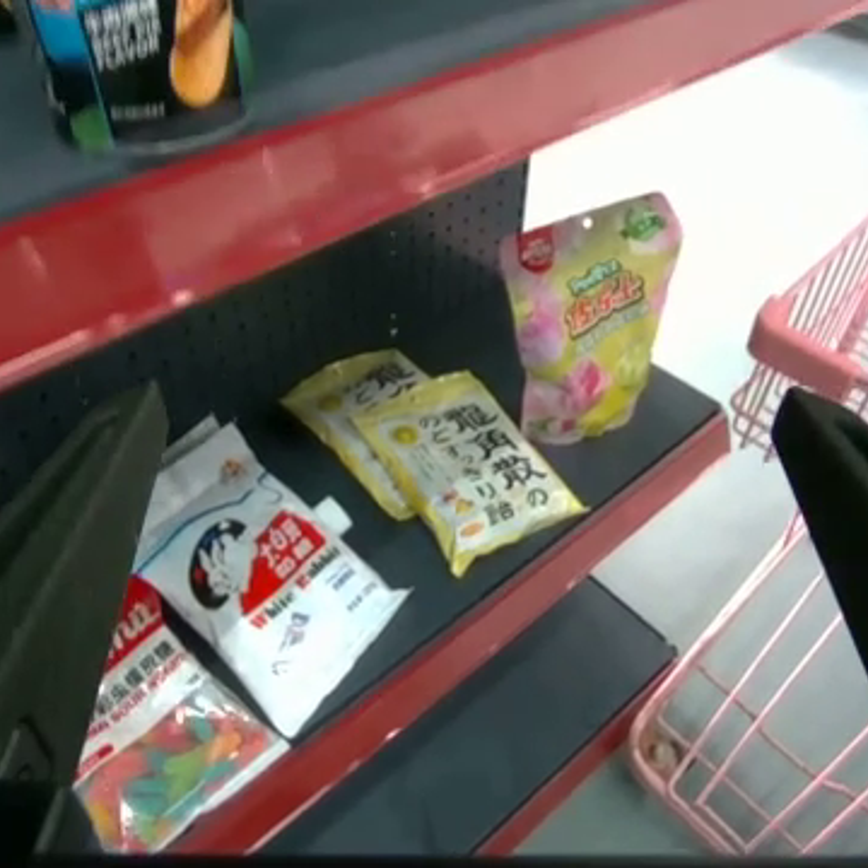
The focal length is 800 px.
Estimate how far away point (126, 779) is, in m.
0.497
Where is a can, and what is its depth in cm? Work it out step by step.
Location: (145, 59)
Edges: (44, 77), (247, 77)
Size in pixels = 247 - 44 = 203 px
Actual size: about 6.0 cm
Depth = focal length * actual size / size in pixels = 800 * 6.0 / 203 = 23.6 cm
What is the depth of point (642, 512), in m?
0.696
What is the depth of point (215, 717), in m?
0.523
